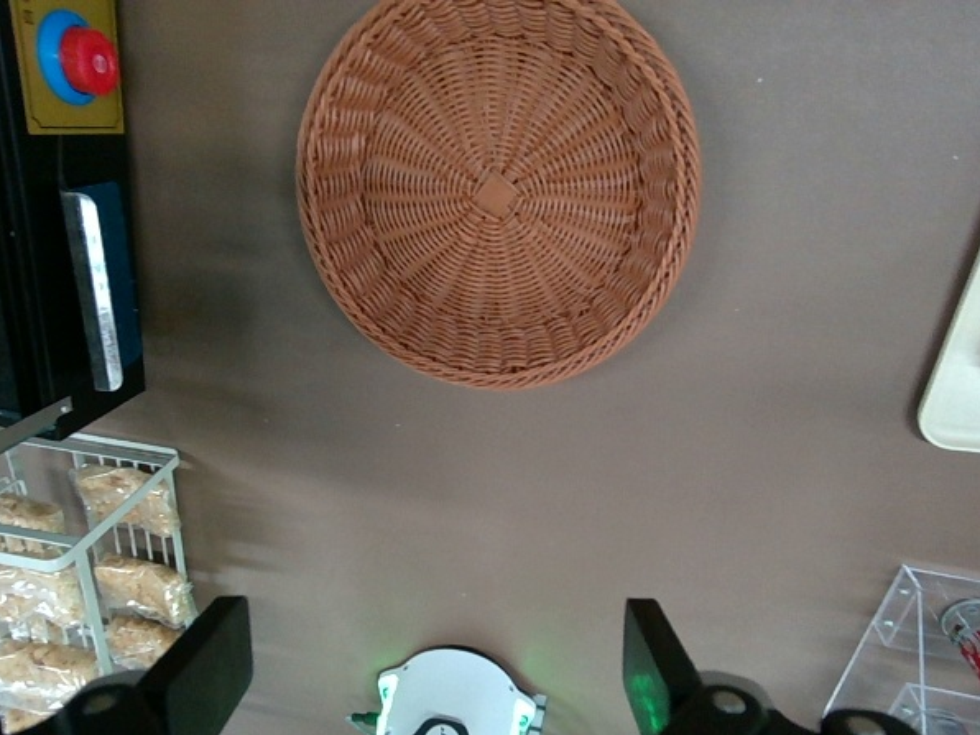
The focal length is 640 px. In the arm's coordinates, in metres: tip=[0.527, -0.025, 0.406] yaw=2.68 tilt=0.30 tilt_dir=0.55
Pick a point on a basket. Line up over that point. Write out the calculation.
Basket: at (499, 184)
Where the gripper would land: (547, 273)
Offset right in the image ≈ -0.039 m
Offset up in the image ≈ 0.069 m
Image right, in the arm's axes = (cos(yaw), sin(yaw)) = (cos(2.68), sin(2.68)) = (-0.895, 0.445)
Image up, in the arm's axes = (-sin(yaw), cos(yaw)) = (-0.445, -0.895)
Move = offset right · image right + offset up · image up = -0.039 · (-0.895, 0.445) + 0.069 · (-0.445, -0.895) = (0.004, -0.079) m
Goal = tip + move = (0.527, -0.025) + (0.004, -0.079) = (0.531, -0.104) m
Distance to move = √(0.004² + (-0.079)²) = 0.079 m
Lined up already (within 0.02 m)? 0.079 ≥ 0.02, so no
